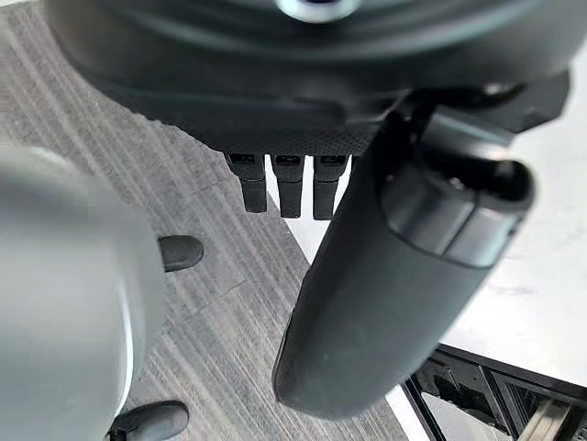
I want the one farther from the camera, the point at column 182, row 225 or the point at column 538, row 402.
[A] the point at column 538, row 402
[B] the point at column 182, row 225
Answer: [B]
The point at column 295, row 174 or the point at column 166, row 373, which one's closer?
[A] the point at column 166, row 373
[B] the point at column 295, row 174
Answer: [B]
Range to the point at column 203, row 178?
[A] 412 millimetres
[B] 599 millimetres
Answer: [B]
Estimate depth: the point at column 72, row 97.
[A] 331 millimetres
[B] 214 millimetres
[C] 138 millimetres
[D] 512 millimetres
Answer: [D]
